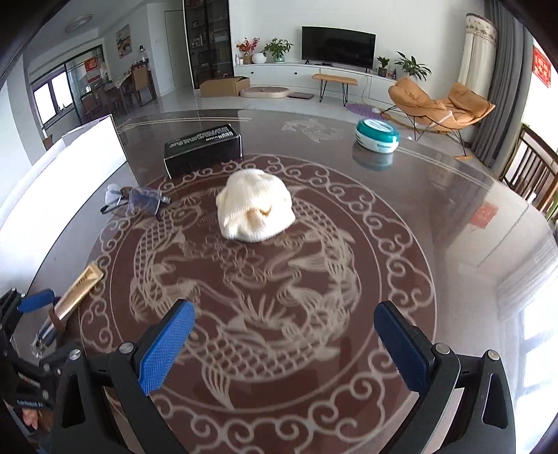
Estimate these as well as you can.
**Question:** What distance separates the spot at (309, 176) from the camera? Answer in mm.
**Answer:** About 249mm

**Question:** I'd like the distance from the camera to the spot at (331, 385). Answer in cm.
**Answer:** About 11.5cm

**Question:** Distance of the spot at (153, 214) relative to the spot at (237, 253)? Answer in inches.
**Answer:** About 4.7in

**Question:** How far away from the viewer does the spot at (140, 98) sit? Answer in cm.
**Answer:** About 281.9cm

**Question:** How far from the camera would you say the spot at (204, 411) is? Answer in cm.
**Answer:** About 10.2cm

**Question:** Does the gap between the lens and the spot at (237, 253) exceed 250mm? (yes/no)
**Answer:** No

